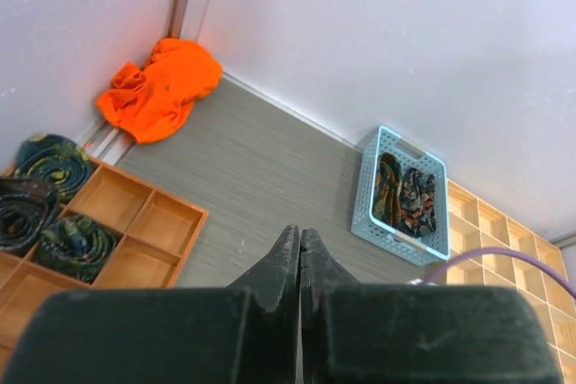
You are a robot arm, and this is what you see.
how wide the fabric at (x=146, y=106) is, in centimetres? About 14.5 cm, judging by the image.
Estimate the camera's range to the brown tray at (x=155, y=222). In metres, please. Estimated at 0.555 m.
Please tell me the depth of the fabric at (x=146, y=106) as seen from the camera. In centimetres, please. Close to 63.7 cm.
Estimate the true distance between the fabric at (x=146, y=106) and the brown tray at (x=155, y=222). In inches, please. That's roughly 9.1 in.
